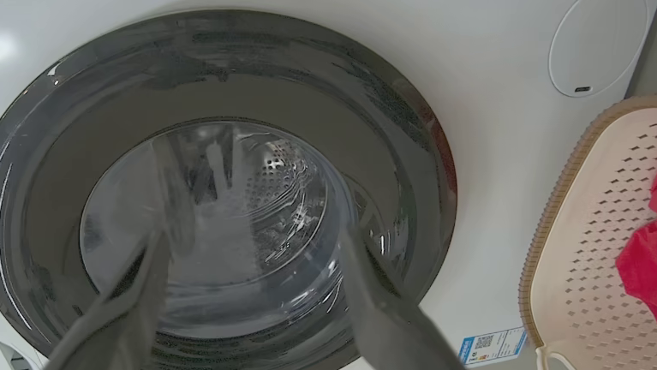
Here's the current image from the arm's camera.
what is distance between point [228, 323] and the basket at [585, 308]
401 millimeters
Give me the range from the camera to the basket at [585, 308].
489 millimeters
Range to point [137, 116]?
317 millimeters
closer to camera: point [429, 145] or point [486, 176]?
point [429, 145]
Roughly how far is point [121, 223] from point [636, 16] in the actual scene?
538 millimeters
